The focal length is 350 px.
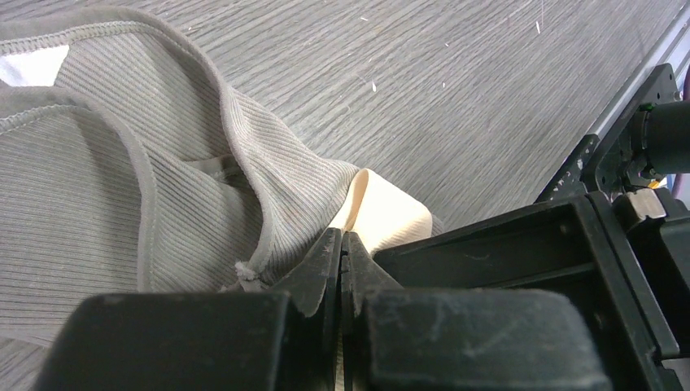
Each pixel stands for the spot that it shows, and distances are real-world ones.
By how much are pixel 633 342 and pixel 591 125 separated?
25.3cm

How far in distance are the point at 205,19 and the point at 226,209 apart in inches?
2.87

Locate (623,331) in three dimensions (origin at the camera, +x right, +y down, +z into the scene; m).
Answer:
(0.079, 0.037, 0.098)

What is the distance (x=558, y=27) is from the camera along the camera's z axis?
0.869 ft

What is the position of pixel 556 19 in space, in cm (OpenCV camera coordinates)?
(16.1, -13.5, 26.4)

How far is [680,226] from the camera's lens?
100 mm

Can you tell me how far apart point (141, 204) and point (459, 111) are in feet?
0.558

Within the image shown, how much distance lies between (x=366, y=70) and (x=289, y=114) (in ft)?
0.159

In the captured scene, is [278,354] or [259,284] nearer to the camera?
[278,354]

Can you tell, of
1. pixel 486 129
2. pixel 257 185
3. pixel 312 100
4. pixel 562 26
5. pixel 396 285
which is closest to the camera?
pixel 396 285

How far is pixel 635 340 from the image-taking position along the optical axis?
95mm

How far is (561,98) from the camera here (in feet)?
0.873

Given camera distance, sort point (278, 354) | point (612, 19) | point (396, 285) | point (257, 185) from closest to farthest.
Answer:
point (278, 354)
point (396, 285)
point (257, 185)
point (612, 19)

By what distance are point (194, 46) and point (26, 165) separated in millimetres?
64

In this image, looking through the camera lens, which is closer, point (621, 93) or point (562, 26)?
point (562, 26)

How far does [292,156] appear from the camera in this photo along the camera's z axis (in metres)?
0.141

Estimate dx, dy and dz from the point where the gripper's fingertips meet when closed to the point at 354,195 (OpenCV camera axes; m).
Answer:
(0.007, -0.019, 0.001)

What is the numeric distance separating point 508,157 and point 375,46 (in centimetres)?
11.8

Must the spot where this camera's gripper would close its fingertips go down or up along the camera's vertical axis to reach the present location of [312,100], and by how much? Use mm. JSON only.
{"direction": "up", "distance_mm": 61}

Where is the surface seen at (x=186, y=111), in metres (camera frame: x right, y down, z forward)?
(-0.057, -0.031, 0.127)

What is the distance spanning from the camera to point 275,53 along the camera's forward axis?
5.79 inches

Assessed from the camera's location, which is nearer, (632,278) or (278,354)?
(278,354)

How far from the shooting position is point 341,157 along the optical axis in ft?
0.535

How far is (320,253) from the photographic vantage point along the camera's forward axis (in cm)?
11.4

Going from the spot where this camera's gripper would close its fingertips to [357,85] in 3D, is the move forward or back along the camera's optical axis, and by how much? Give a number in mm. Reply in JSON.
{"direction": "forward", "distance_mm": 19}

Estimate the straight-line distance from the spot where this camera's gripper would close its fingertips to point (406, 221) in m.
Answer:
0.033

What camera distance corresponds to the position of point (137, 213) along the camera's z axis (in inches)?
4.67
